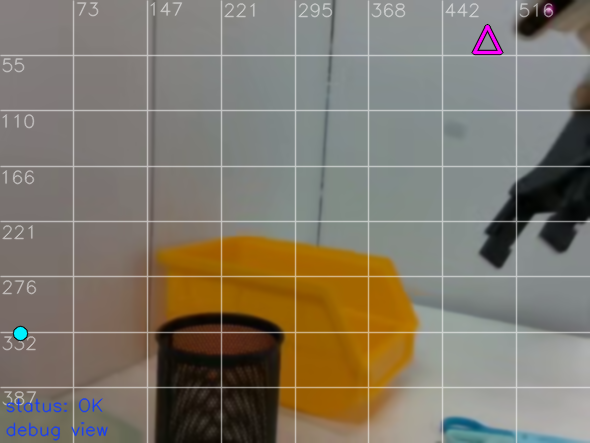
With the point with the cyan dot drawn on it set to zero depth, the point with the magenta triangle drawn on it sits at 352 mm.
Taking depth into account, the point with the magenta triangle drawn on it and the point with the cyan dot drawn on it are 682 mm apart.
